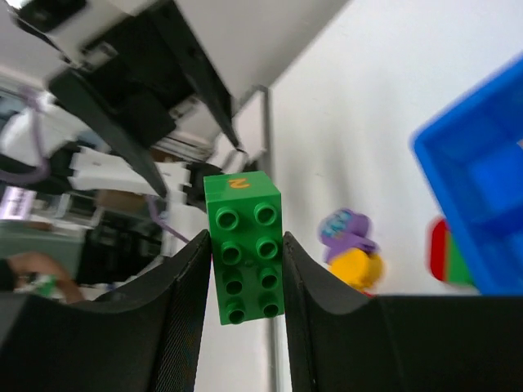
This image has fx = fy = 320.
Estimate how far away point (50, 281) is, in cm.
100.9
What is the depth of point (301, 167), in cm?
57.4
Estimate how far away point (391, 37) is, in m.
0.473
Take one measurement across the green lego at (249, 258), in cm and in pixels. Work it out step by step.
True size ≈ 7.1 cm
Opposite edges: (240, 173), (256, 319)
Size in pixels = √((256 − 240)² + (319 − 173)²) = 147 px
